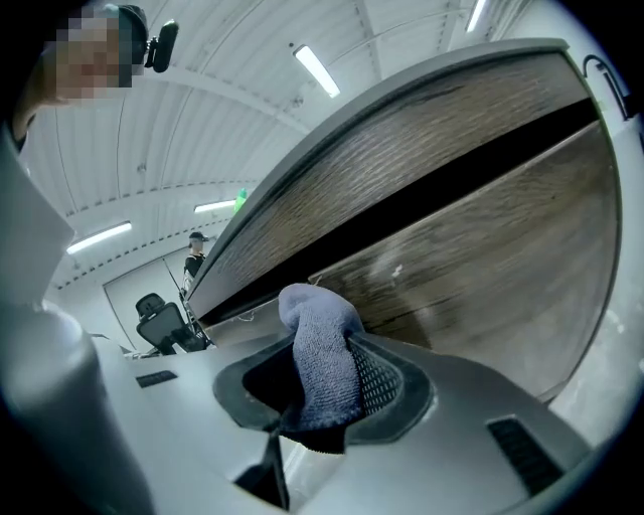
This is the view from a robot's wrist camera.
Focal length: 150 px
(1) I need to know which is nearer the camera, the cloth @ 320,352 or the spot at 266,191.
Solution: The cloth @ 320,352.
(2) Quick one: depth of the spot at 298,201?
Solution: 11.0 cm.
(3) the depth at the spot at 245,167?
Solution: 281.7 cm.
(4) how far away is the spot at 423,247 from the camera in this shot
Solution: 9.4 cm.
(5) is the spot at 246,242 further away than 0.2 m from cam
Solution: No.
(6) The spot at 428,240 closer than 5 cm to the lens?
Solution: No.
